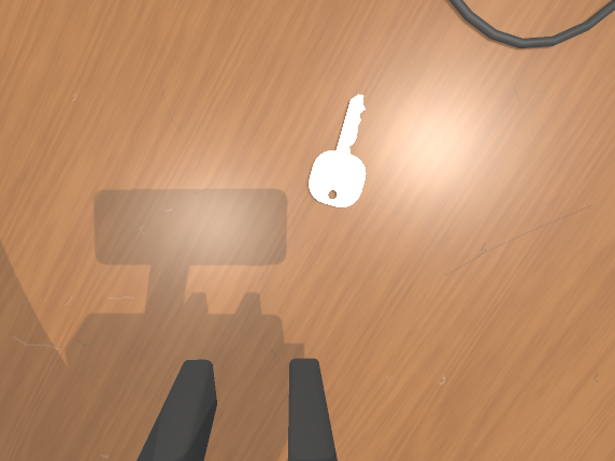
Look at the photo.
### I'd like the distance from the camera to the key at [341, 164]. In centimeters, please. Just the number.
16.6

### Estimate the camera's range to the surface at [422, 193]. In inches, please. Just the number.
6.6

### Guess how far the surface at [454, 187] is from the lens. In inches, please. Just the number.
6.6

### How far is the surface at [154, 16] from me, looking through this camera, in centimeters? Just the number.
16.6

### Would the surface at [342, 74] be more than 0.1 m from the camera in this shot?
Yes

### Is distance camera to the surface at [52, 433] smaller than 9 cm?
No

